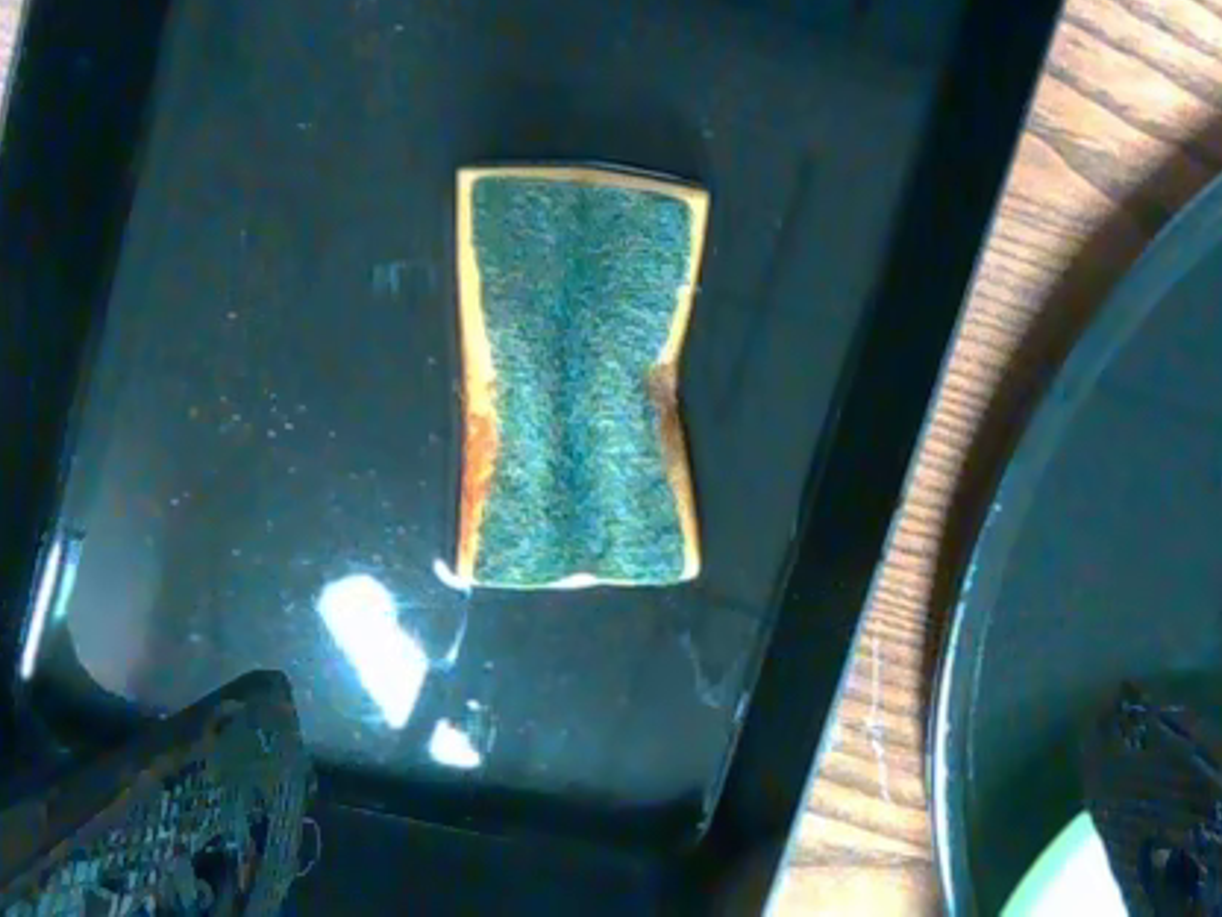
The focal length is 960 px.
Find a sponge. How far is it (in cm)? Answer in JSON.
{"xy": [580, 380], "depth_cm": 21.4}
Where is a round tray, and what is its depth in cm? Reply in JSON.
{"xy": [1220, 448], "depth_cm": 25.4}
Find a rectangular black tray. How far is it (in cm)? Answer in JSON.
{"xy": [136, 301], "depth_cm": 21.5}
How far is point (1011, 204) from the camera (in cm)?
24.2
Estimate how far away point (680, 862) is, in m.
0.249
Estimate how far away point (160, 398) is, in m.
0.219
